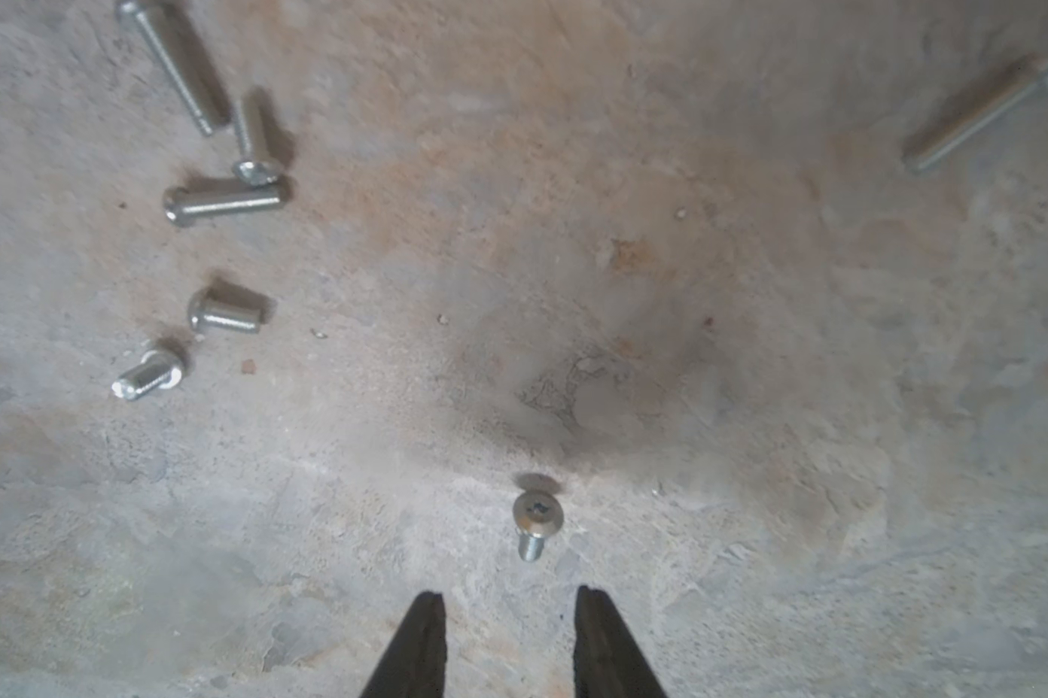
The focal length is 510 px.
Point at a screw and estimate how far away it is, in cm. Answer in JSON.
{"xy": [534, 509], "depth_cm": 12.3}
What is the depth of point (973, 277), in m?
0.102
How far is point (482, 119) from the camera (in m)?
0.098
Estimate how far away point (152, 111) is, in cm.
10.2
